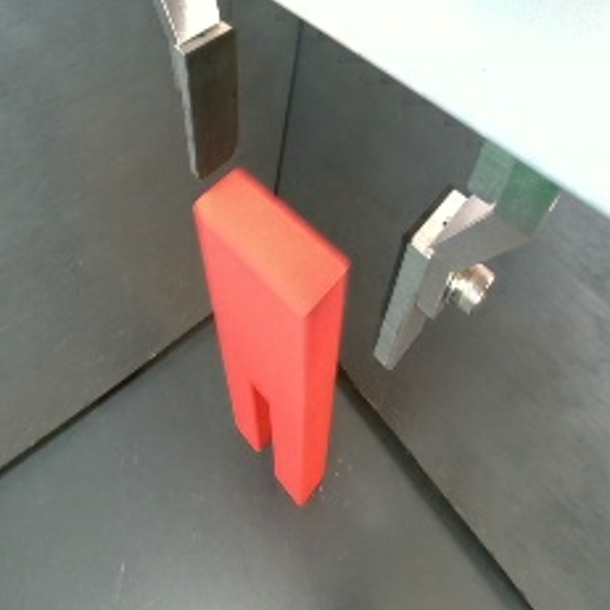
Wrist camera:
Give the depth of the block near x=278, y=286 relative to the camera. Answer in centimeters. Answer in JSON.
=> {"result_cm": 15.1}
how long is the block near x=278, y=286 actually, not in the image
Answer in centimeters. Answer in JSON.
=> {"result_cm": 15.4}
